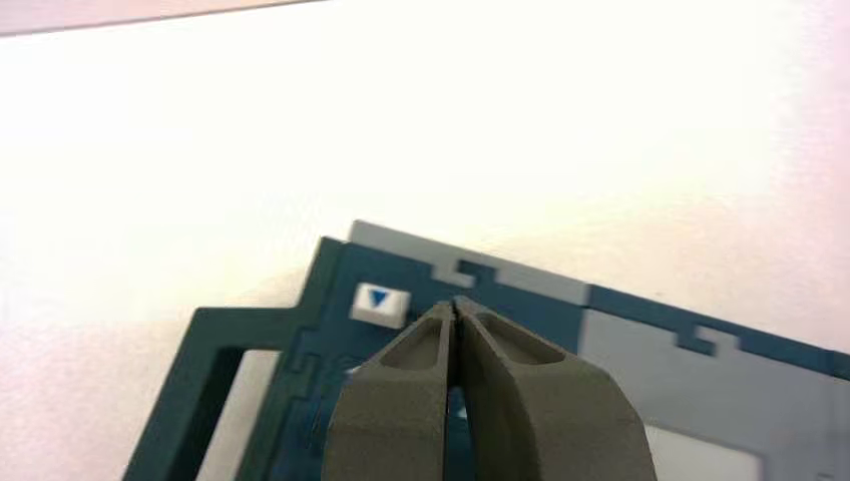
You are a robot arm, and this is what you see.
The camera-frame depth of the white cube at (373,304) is 160 mm.
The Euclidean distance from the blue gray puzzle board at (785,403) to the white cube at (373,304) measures 161 mm.
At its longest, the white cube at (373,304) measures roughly 20 mm.
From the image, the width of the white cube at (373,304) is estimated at 14 mm.
